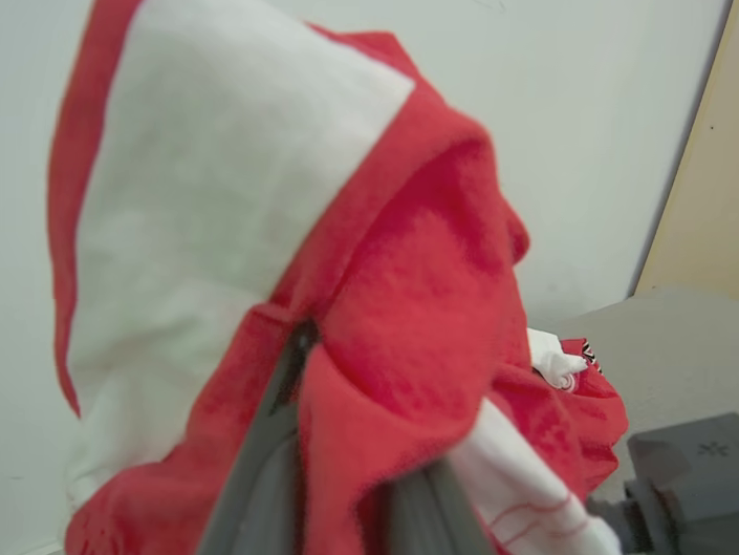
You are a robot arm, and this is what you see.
Am I right that point [68, 423] is closer to the camera than point [570, 20], or not? Reply YES or NO. YES
